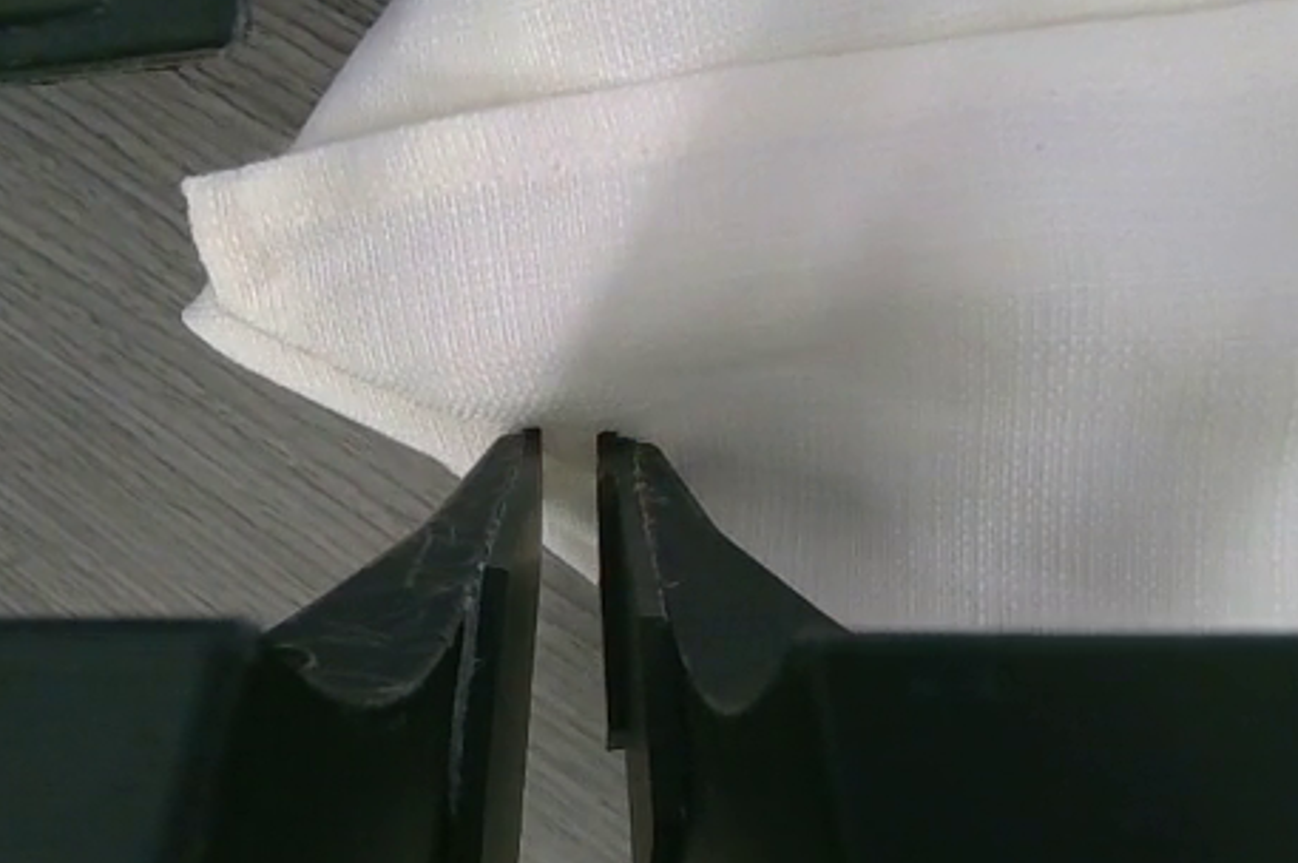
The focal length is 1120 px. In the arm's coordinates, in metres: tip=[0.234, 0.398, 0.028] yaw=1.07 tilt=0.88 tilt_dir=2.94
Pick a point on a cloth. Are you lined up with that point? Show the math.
Cloth: pixel (958, 202)
Going straight down, the gripper lands at: (571, 473)
Gap right in the image ≈ 0.049 m
Gap up in the image ≈ 0.035 m
Image right, in the arm's axes = (cos(yaw), sin(yaw)) = (cos(1.07), sin(1.07)) = (0.480, 0.877)
Image up, in the arm's axes = (-sin(yaw), cos(yaw)) = (-0.877, 0.480)
Move = gap right · image right + gap up · image up = 0.049 · (0.480, 0.877) + 0.035 · (-0.877, 0.480) = (-0.007, 0.060) m
Target = tip + move = (0.234, 0.398) + (-0.007, 0.060) = (0.227, 0.458) m
Length of the move = √((-0.007)² + 0.060²) = 0.060 m
Lined up (within 0.02 m)? 0.060 ≥ 0.02, so no
